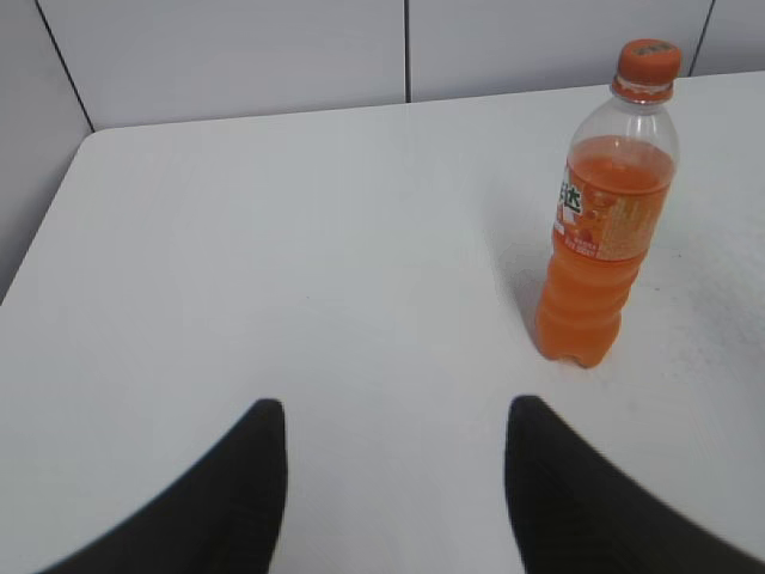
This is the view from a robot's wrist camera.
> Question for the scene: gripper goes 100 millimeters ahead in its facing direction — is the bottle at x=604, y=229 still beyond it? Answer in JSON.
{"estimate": true}
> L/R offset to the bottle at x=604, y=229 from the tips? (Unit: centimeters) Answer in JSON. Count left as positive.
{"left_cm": -12.6}
